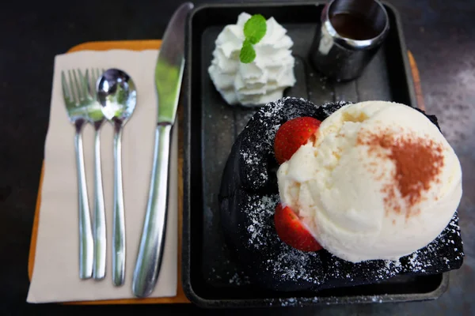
### Quick check: width of the black bread slice at [262, 201]? In inches, please.
5.5 inches

### How broad is the vanilla ice cream scoop at [374, 182]? In inches, please.
3.2 inches

### Give me the width of the whipped cream swirl, please. In inches, please.
2.6 inches

